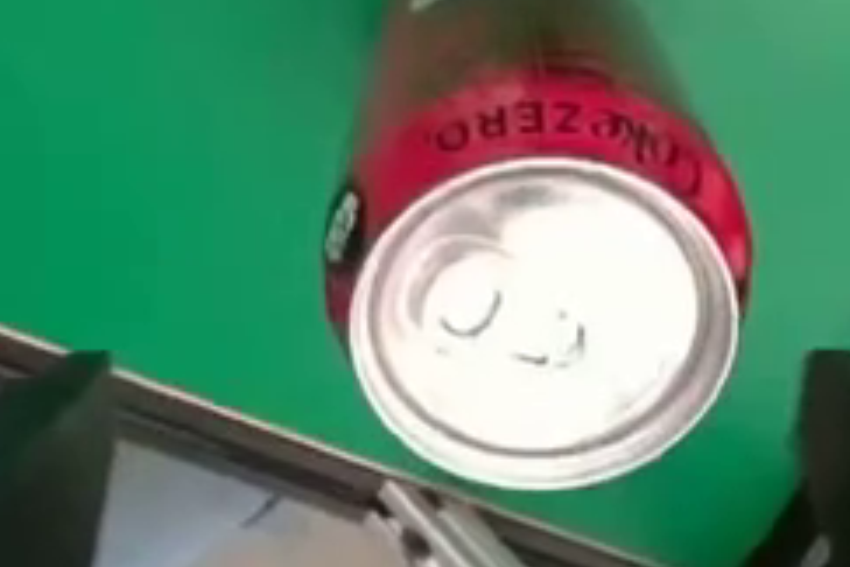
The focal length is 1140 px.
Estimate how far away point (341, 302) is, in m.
0.168
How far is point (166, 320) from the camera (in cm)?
31.5
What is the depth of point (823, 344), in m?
0.301
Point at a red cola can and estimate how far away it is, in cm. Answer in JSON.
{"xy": [540, 239], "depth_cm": 15.8}
